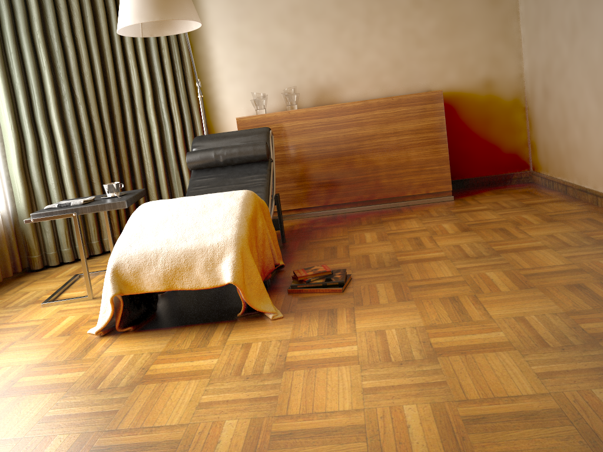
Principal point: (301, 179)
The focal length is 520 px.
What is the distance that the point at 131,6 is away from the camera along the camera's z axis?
2.62 metres

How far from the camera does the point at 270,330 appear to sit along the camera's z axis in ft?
7.02

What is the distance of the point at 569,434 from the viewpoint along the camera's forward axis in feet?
4.19

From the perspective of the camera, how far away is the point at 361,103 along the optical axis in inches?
164

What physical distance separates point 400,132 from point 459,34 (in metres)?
1.08

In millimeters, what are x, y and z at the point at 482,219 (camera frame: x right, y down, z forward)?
(1218, 269, 3499)

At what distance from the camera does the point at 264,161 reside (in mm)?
3600

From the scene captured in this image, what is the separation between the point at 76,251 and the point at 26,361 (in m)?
1.80

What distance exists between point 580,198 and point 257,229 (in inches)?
97.0

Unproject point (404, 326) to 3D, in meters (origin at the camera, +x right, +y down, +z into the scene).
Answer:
(0.40, 0.57, 2.01)

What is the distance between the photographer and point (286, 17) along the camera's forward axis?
455cm

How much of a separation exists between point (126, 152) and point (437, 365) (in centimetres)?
317

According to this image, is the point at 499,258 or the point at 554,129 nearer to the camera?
the point at 499,258

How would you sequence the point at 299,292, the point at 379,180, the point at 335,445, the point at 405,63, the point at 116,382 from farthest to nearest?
the point at 405,63 → the point at 379,180 → the point at 299,292 → the point at 116,382 → the point at 335,445

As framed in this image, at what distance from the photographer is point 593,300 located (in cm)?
201

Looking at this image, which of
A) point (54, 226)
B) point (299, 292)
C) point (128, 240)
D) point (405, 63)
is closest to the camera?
point (128, 240)

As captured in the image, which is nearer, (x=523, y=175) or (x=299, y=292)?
(x=299, y=292)

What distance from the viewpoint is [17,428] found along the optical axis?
5.40 feet

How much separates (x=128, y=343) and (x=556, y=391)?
1.63 m

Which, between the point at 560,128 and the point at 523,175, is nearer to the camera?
the point at 560,128

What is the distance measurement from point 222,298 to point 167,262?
48 cm

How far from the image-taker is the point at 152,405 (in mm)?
1676

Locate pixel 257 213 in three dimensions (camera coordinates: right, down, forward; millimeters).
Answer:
(-224, 172, 2620)
